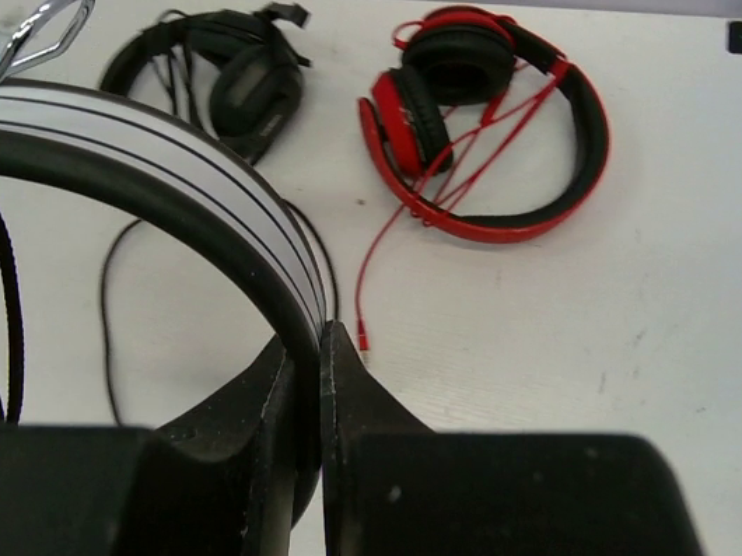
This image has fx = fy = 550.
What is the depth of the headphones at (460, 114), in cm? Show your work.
Actual size ≈ 16.7 cm
Endpoints: (391, 69), (586, 197)
Size in pixels = sqrt((586 - 391)^2 + (197 - 69)^2) = 233 px
Depth = focal length * actual size / size in pixels = 550 * 16.7 / 233 = 39.4 cm
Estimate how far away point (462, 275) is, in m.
0.425
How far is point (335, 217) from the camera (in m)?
0.460
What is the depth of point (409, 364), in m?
0.411
